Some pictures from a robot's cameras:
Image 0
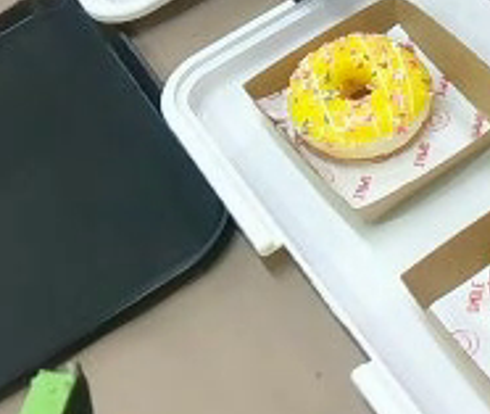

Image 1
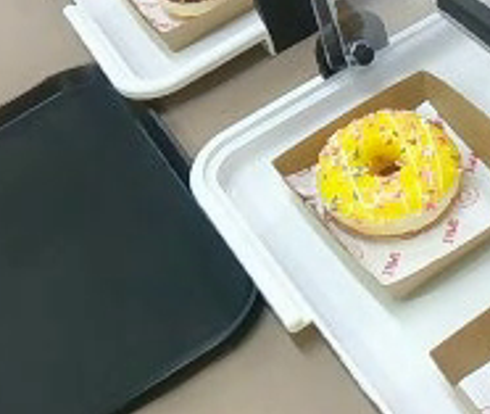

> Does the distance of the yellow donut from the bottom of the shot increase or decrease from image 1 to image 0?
increase
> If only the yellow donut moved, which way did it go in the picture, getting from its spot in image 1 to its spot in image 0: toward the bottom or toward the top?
toward the top
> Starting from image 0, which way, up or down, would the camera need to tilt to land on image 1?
up
